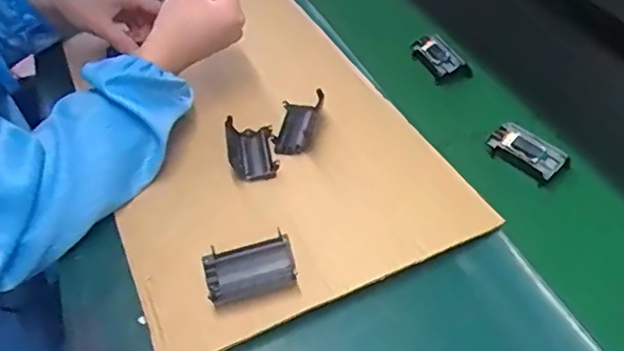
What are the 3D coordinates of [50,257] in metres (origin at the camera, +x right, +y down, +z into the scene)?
(-0.224, 0.070, 0.500)

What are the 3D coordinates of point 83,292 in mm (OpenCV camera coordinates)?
(-191, 98, 488)

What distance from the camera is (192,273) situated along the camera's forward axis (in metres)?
0.489

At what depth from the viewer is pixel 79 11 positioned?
2.246ft

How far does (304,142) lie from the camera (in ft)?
1.904

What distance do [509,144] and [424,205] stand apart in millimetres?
130

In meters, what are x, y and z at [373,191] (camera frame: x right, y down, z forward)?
(0.054, 0.014, 0.521)

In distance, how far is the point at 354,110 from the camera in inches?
22.75

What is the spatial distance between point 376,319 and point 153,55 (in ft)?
1.175

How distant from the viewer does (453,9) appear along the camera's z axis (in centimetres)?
129.0

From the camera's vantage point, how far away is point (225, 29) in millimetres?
642

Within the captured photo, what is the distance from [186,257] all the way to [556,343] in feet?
0.987

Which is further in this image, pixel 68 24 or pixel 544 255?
pixel 68 24

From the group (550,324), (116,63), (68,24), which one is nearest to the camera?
(550,324)

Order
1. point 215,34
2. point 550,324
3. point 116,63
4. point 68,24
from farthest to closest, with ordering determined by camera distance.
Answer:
point 68,24, point 215,34, point 116,63, point 550,324

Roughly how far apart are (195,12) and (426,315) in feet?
1.256

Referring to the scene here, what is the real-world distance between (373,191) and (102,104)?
0.865 ft

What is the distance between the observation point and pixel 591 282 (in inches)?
19.53

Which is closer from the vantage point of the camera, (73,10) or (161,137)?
(161,137)

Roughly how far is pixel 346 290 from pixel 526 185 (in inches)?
8.23

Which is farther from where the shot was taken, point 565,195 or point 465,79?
point 465,79

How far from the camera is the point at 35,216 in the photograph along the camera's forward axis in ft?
1.605

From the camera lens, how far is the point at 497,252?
1.550 ft
